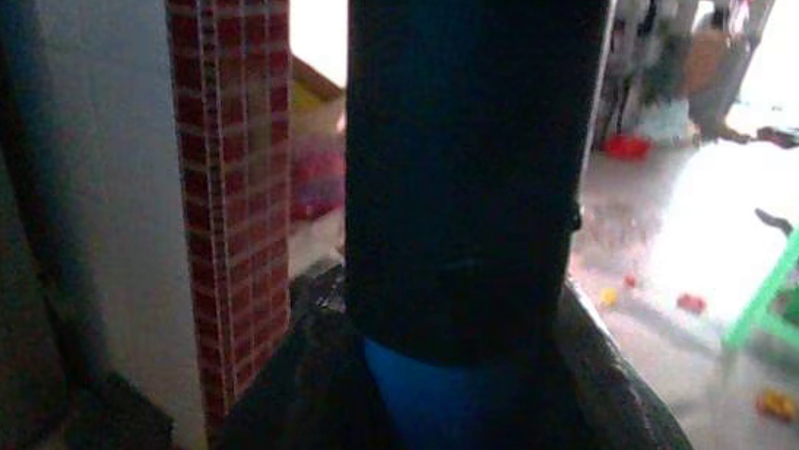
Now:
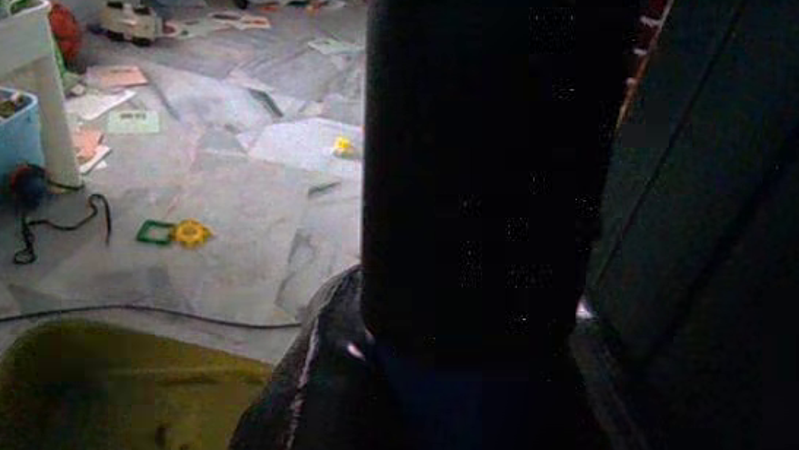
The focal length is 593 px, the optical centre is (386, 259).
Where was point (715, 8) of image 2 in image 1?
out of view
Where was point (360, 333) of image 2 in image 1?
on the gripper
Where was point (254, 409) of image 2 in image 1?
on the gripper
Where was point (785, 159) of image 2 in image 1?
out of view
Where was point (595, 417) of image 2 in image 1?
on the gripper
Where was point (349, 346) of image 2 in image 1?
on the gripper
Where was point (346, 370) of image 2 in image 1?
on the gripper
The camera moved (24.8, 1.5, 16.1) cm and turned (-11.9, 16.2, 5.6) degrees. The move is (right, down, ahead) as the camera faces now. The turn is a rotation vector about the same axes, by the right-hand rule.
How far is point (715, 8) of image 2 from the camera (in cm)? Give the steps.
In image 1: out of view, so can't triangulate
Depth ≈ 36.2 cm
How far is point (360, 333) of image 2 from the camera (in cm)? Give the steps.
In image 1: it moves with the camera, so can't triangulate
Depth ≈ 6.8 cm
